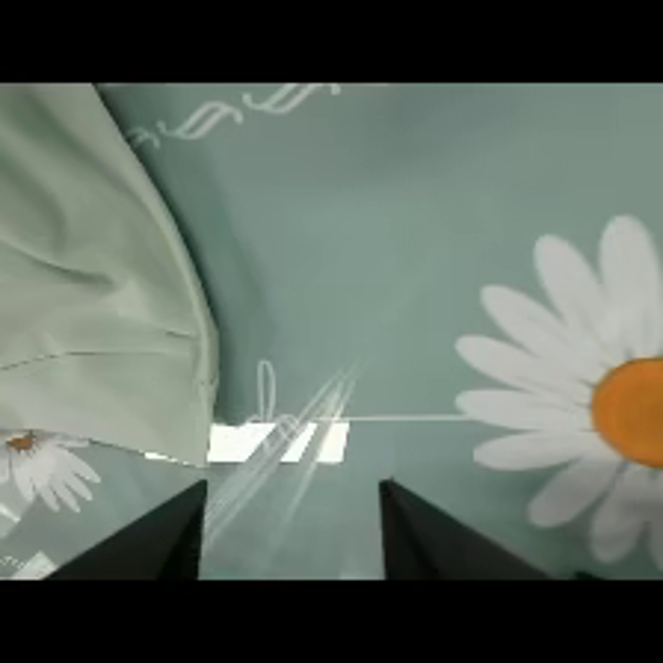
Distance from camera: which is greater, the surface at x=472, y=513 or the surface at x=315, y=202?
The surface at x=472, y=513, by depth.
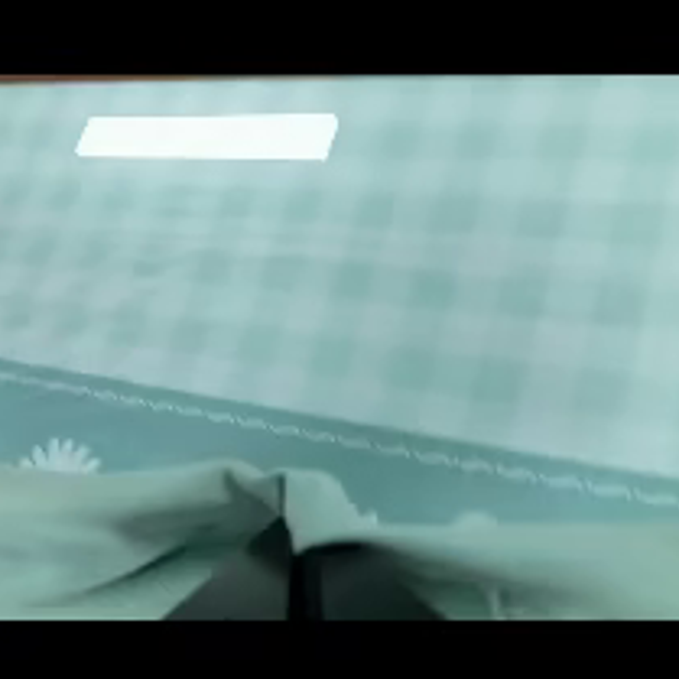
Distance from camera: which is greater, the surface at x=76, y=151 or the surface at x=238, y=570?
The surface at x=76, y=151, by depth.
